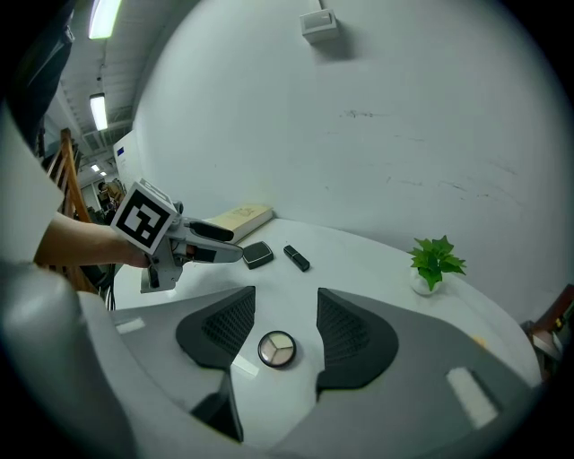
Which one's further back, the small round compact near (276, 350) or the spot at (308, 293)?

the spot at (308, 293)

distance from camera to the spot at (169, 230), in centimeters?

14.6 centimeters

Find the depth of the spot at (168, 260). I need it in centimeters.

14.2 centimeters

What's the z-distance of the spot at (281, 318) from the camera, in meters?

0.190 meters

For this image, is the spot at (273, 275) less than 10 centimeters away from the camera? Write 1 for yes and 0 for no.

0

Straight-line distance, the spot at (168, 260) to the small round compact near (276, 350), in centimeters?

18.4 centimeters

